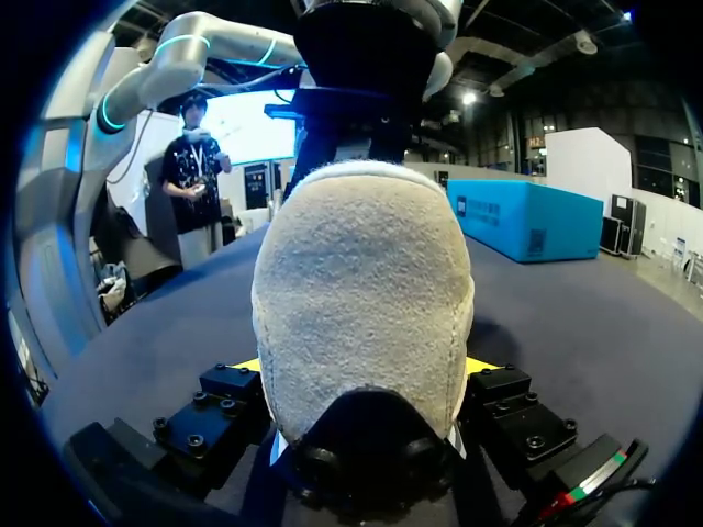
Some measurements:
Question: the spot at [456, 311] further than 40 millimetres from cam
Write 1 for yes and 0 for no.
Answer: 1

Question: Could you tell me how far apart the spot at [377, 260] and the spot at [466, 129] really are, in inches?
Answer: 296.3 inches

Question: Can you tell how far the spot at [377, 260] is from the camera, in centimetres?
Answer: 6.0 centimetres

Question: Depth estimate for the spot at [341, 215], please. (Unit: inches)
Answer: 2.4 inches

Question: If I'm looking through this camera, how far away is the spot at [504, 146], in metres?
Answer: 4.702 metres

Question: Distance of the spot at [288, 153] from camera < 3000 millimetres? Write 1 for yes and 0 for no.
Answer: 1

